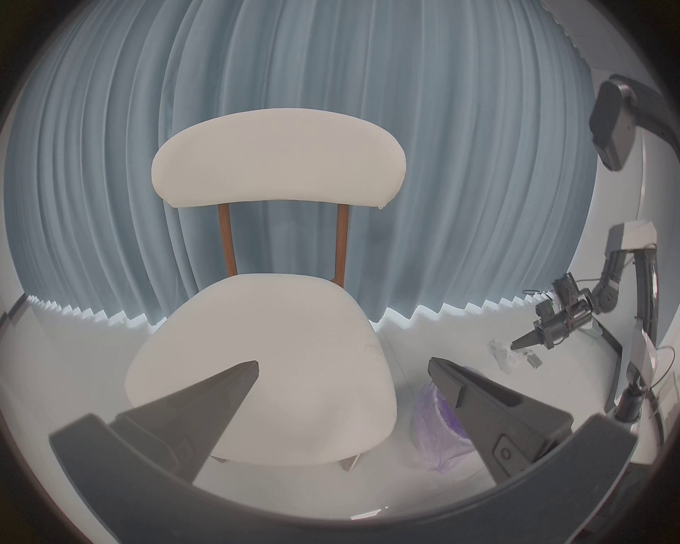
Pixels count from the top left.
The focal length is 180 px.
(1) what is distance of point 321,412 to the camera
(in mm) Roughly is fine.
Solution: approx. 177 mm
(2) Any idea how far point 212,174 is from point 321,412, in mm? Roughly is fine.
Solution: approx. 432 mm
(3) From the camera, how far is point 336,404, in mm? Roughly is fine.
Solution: approx. 187 mm
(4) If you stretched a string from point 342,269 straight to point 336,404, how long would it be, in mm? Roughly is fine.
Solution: approx. 355 mm
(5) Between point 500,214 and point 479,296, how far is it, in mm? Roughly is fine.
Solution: approx. 562 mm
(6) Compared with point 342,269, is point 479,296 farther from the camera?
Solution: yes
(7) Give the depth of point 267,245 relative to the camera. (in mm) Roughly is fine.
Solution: approx. 668 mm
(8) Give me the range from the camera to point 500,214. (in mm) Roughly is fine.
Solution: approx. 714 mm
